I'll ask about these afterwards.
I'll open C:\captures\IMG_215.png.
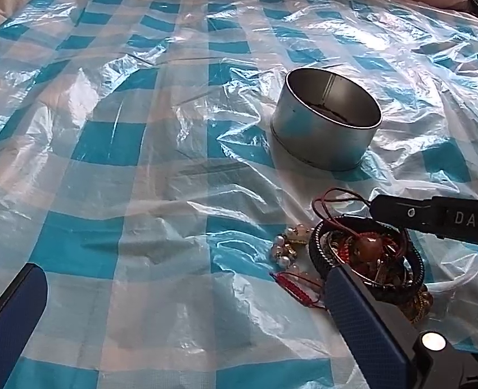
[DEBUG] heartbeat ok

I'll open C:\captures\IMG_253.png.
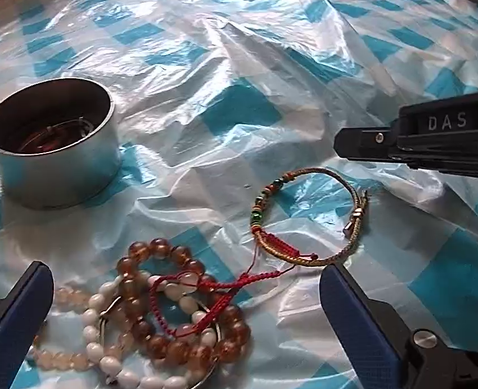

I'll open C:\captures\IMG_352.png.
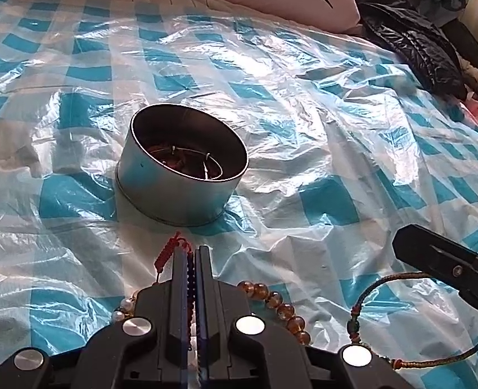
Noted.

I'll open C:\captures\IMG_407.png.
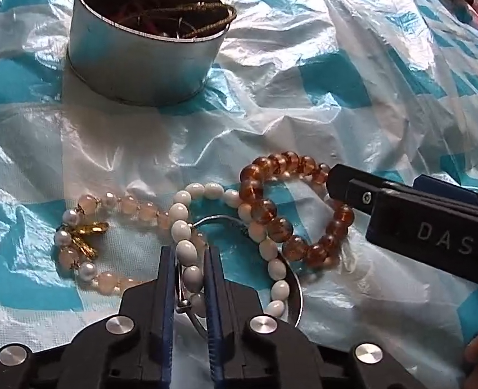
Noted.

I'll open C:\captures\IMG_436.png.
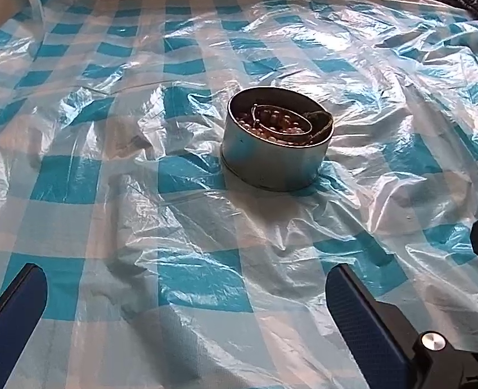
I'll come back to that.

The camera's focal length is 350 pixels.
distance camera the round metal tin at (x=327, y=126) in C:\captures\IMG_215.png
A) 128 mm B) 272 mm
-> B
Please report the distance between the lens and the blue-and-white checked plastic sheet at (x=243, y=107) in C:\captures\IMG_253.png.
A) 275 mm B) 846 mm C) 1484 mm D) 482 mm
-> A
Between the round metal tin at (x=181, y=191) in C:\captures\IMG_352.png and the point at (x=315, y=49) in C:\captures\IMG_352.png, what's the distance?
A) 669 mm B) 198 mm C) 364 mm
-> A
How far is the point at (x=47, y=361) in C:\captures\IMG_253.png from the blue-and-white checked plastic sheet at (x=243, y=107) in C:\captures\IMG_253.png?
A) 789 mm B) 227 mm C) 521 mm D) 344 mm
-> B
